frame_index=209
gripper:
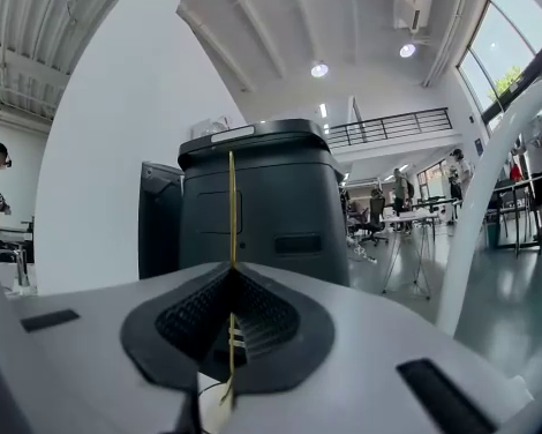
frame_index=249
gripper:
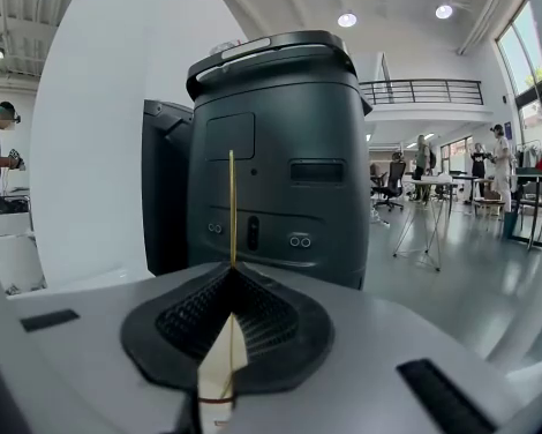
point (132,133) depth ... 28 cm
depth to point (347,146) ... 37 cm
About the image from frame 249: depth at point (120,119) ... 25 cm
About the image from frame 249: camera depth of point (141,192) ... 34 cm
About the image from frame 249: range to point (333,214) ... 40 cm
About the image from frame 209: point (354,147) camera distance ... 464 cm
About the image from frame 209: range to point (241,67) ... 410 cm
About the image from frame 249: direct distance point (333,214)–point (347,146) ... 16 cm
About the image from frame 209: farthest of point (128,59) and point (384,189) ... Point (384,189)
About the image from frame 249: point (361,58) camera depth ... 360 cm
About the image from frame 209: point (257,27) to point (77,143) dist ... 517 cm
